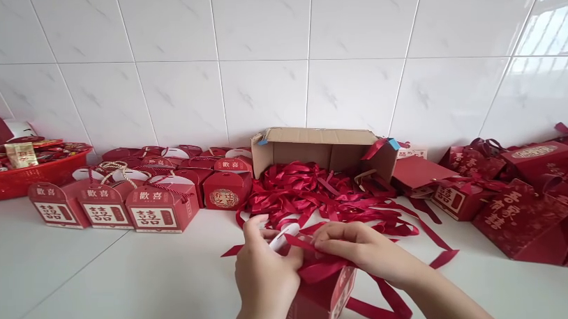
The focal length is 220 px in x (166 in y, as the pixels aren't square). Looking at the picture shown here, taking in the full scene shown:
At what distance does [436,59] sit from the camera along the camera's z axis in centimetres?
55.1

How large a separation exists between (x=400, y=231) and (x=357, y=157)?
34.0 centimetres

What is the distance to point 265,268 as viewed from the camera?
0.783ft

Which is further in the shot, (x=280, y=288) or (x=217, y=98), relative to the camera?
(x=217, y=98)

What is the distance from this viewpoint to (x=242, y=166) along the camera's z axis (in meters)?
0.571

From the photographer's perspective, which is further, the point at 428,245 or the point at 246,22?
the point at 246,22

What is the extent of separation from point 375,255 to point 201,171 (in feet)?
1.586

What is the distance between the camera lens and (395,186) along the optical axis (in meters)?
0.614

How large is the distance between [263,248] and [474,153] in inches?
26.50

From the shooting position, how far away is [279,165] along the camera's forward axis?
68.3cm

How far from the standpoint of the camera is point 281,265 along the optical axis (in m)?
0.245

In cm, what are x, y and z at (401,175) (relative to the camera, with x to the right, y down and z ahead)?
(30.5, 5.3, 57.6)

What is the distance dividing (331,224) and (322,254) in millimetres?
48

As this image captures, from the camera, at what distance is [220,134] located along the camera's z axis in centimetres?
72.9

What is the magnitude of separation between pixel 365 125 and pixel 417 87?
0.190 metres

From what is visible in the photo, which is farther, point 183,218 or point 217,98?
point 217,98

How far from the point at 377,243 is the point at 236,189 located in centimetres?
33.9

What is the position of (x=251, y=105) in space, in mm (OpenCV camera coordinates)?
(-102, -224, 669)

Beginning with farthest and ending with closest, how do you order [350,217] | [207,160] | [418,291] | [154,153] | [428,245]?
[154,153] > [207,160] > [350,217] > [428,245] > [418,291]

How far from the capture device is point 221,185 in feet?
1.657

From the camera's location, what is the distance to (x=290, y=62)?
23.21 inches

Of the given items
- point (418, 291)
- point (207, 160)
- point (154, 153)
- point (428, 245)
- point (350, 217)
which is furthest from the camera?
point (154, 153)

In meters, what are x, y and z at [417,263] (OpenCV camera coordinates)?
(0.130, 0.134, 0.223)
